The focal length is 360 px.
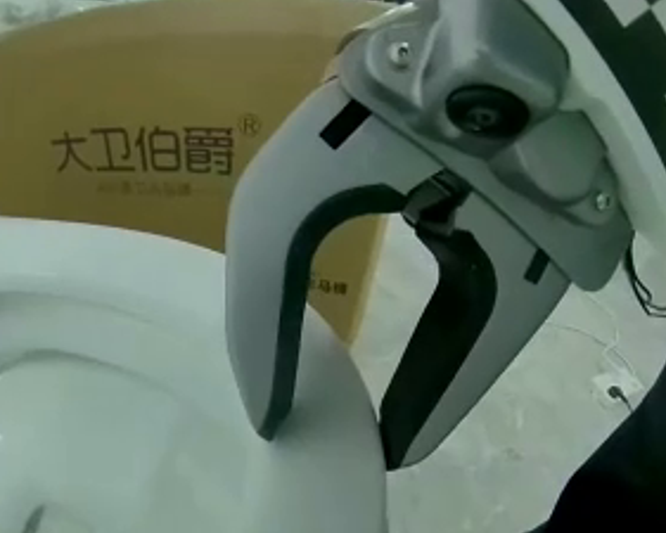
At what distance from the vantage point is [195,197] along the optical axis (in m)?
0.61

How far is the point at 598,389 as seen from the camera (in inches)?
34.83

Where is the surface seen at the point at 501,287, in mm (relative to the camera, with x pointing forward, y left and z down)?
(108, -51, 4)

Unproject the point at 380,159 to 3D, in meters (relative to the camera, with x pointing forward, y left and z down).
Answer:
(0.100, -0.013, -0.029)

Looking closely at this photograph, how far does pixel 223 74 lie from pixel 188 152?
0.434 feet

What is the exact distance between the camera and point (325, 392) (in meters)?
0.12

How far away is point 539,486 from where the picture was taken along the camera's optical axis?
1.957 feet

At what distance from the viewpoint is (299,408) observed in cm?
11.2

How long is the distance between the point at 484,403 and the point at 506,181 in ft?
2.64

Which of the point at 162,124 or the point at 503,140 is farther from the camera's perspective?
the point at 162,124

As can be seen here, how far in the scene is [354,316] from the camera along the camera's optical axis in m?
0.74

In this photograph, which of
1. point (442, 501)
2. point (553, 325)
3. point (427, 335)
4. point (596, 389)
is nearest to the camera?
point (427, 335)

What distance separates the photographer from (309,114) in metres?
0.10

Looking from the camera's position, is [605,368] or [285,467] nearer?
[285,467]

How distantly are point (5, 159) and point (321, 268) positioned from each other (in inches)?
25.82

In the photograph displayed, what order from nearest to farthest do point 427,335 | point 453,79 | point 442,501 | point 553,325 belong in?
point 453,79 → point 427,335 → point 442,501 → point 553,325

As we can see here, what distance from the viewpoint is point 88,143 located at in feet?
1.84

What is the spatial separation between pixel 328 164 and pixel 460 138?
0.03 metres

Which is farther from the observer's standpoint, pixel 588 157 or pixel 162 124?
pixel 162 124

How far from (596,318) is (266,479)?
61.29 inches

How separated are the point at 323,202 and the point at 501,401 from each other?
857 millimetres

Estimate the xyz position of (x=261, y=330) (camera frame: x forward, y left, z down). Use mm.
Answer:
(105, 21, 18)

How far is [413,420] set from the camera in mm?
116
